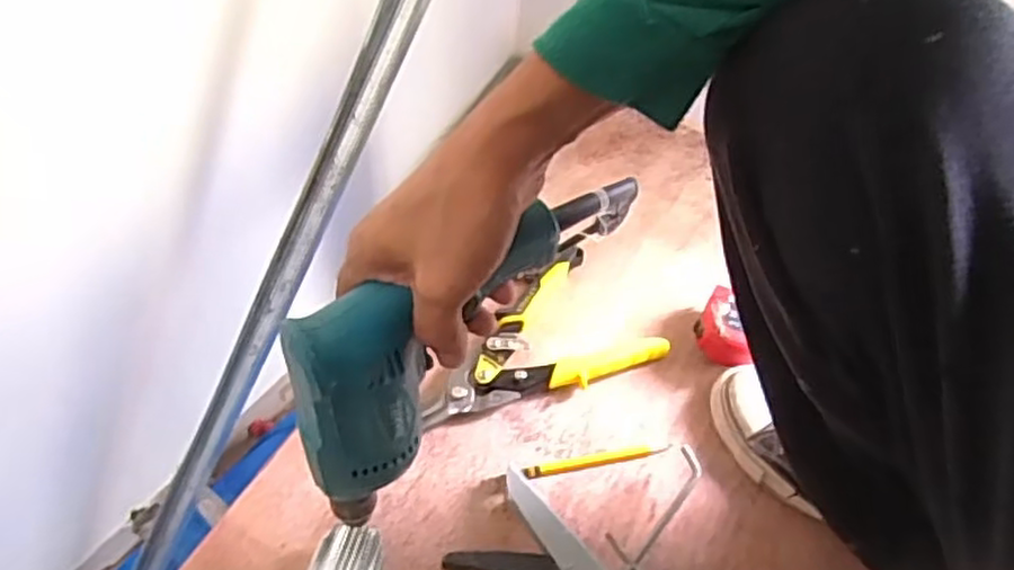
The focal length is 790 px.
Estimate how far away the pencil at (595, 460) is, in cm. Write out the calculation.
Opposite edges: (522, 473), (670, 446)
Actual span across the view ~ 12.6 cm
Span in pixels = sqrt((670 - 522)**2 + (473 - 446)**2) = 150 px
Distance = focal length * actual span / span in pixels = 790 * 12.6 / 150 = 66.4 cm
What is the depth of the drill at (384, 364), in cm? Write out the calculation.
Opposite edges: (283, 355), (638, 189)
Actual span across the view ~ 24.7 cm
Span in pixels = sqrt((638 - 283)**2 + (355 - 189)**2) = 392 px
Distance = focal length * actual span / span in pixels = 790 * 24.7 / 392 = 49.8 cm
